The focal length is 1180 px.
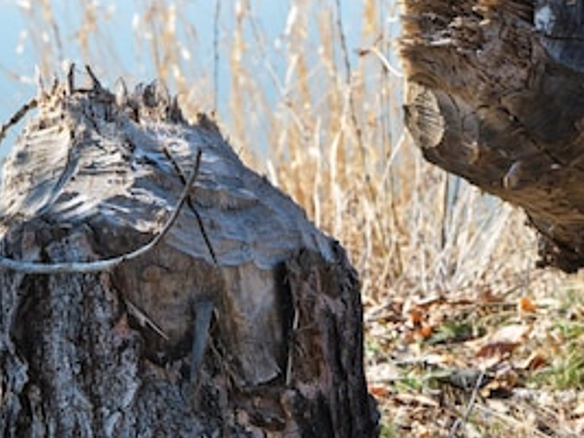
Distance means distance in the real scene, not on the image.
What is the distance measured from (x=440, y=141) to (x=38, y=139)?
31.4 inches

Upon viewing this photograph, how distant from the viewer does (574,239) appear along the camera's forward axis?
2857mm

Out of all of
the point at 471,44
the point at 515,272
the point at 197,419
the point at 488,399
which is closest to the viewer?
the point at 197,419

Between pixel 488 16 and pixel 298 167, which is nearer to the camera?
pixel 488 16

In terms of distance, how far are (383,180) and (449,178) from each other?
12.1 inches

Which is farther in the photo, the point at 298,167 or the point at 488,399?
the point at 298,167

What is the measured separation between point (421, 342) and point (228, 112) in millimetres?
2198

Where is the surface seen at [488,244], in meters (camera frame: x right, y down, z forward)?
(0.74, 0.09, 4.45)

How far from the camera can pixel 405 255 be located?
180 inches

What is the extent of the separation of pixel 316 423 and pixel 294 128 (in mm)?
3110

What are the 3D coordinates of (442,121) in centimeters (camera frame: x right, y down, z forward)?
(31, -20, 241)

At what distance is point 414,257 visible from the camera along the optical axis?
453 centimetres

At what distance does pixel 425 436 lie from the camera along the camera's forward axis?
304cm

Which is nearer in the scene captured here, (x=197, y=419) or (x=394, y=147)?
(x=197, y=419)

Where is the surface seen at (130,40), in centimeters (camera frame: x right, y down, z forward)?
(-91, -101, 699)

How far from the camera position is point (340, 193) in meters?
4.62

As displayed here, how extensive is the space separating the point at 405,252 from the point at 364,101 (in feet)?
2.41

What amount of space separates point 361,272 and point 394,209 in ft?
1.03

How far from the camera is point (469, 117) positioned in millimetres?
2362

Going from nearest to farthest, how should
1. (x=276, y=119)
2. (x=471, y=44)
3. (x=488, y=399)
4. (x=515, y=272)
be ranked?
(x=471, y=44), (x=488, y=399), (x=515, y=272), (x=276, y=119)

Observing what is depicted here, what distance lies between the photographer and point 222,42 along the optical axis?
5.69 meters

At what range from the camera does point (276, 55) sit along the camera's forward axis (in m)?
6.27

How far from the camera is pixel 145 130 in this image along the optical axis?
7.27ft
